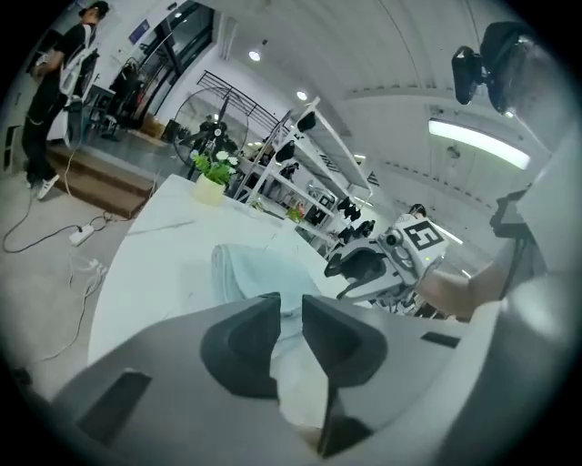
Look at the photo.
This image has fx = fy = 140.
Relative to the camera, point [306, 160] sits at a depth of 177.3 centimetres.
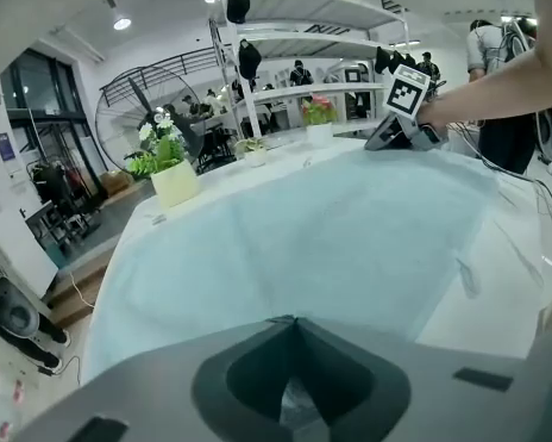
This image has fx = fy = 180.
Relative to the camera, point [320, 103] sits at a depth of 45.5 centimetres.
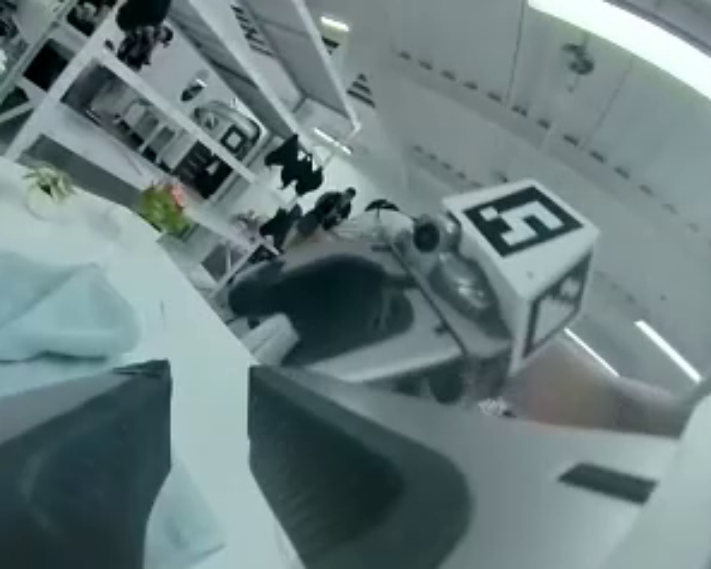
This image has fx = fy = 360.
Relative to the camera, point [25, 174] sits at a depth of 40.9 centimetres.
